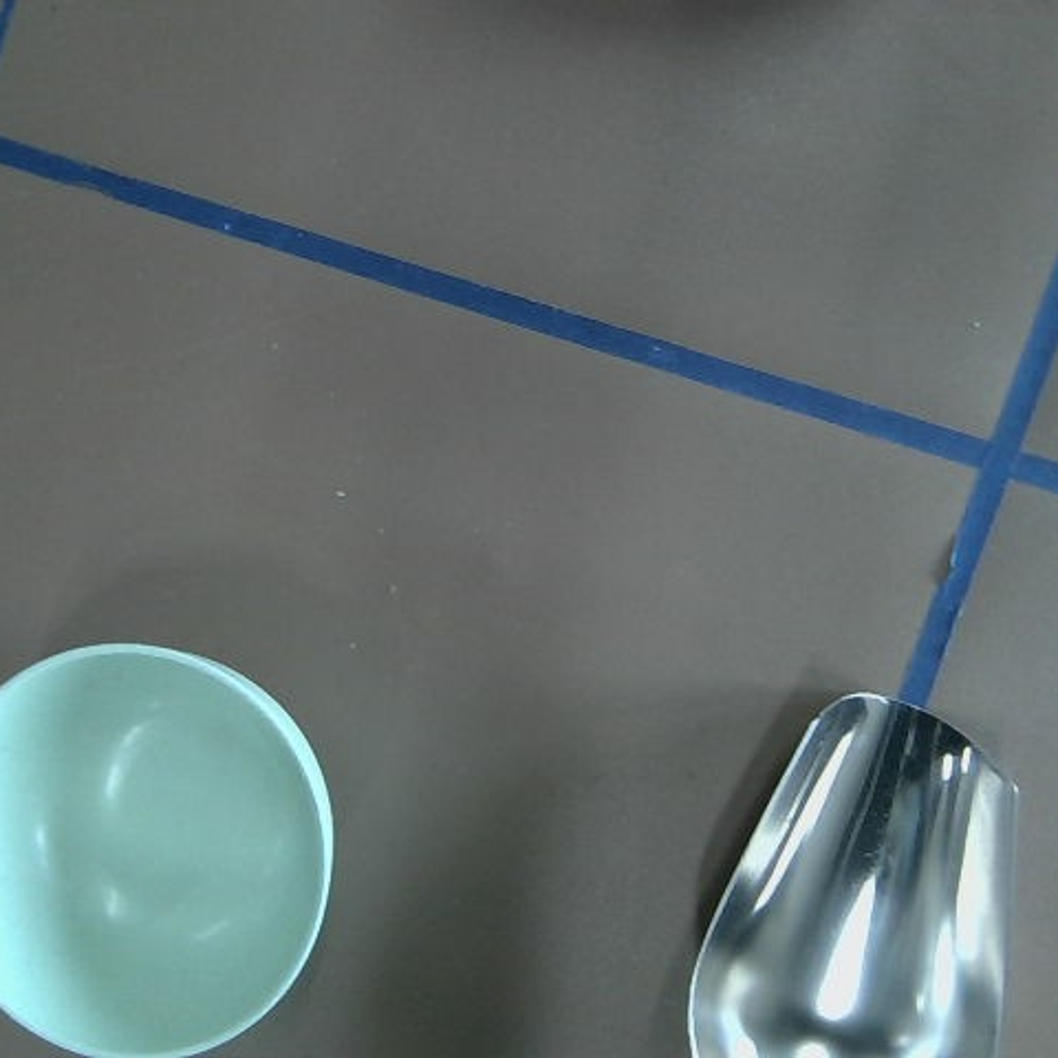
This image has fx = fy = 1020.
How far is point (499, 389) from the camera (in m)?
0.367
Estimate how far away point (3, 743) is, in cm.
34.5
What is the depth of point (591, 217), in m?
0.362
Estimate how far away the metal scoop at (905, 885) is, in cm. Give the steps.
Real size: about 9.5 cm
Edge pixels: (732, 871), (1013, 894)
Size in pixels = sqrt((1013 - 732)^2 + (894 - 871)^2) = 282 px
Distance = focal length * real size / size in pixels = 1020 * 9.5 / 282 = 34.4 cm
